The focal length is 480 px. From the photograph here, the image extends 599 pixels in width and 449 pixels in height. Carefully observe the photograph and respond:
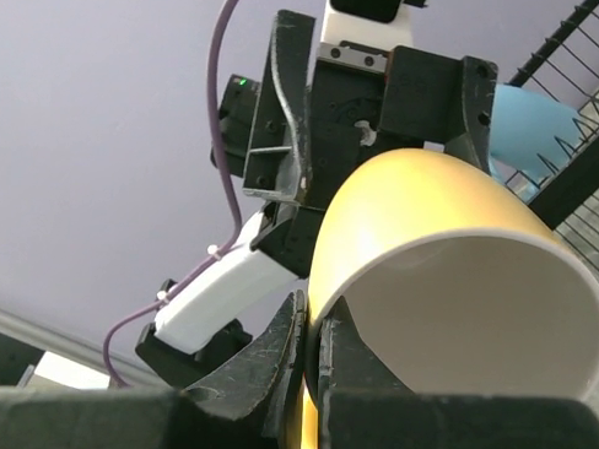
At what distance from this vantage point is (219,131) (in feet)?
1.121

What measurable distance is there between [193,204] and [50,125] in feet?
0.774

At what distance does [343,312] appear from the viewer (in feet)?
0.393

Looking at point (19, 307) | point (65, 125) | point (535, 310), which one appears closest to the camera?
point (535, 310)

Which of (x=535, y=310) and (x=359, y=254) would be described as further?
(x=535, y=310)

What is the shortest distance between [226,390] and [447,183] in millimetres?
94

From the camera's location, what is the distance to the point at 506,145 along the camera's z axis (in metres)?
0.485

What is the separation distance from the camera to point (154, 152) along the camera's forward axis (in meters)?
0.780

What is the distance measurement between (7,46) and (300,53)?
0.635 metres

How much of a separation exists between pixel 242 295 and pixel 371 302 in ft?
0.926

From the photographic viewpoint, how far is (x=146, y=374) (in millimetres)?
885

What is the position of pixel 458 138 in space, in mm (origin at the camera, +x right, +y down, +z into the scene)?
(84, -46, 252)

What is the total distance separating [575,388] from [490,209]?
0.061 m

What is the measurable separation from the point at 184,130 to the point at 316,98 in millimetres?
532

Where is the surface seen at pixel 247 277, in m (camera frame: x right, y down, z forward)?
(-0.046, 0.048, 0.433)

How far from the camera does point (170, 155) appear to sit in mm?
784

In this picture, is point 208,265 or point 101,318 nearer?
point 208,265

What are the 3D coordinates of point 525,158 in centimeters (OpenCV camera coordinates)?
(23.1, -6.7, 47.8)

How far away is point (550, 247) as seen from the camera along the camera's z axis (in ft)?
0.367

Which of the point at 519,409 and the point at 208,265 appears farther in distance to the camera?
the point at 208,265

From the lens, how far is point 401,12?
29.1 cm

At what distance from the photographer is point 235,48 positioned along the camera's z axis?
74.1 centimetres

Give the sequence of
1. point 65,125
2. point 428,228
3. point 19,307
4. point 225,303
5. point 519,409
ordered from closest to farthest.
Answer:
1. point 519,409
2. point 428,228
3. point 225,303
4. point 65,125
5. point 19,307
